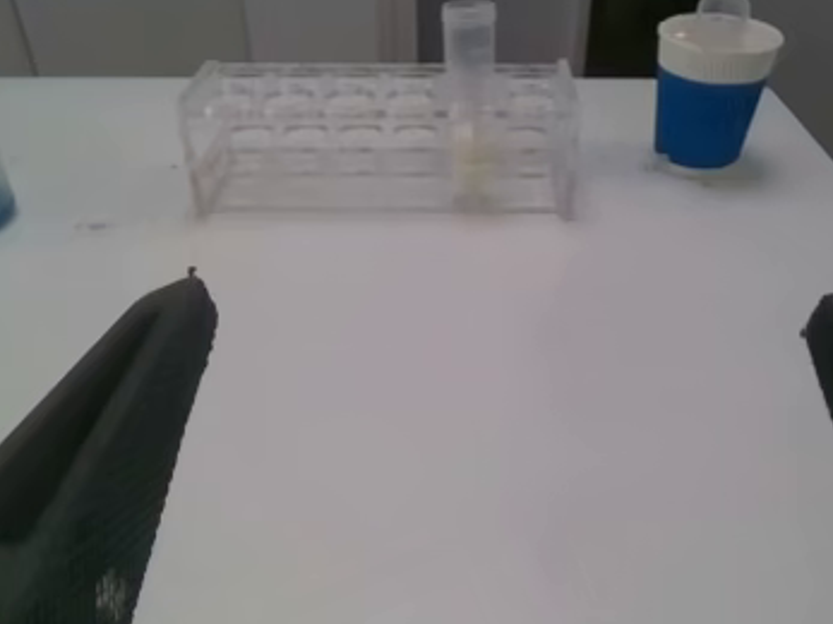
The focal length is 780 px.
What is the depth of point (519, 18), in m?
1.236
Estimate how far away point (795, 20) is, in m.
1.468
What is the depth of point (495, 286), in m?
0.432
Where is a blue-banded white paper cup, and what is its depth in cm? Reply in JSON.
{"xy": [721, 46], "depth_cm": 48.2}
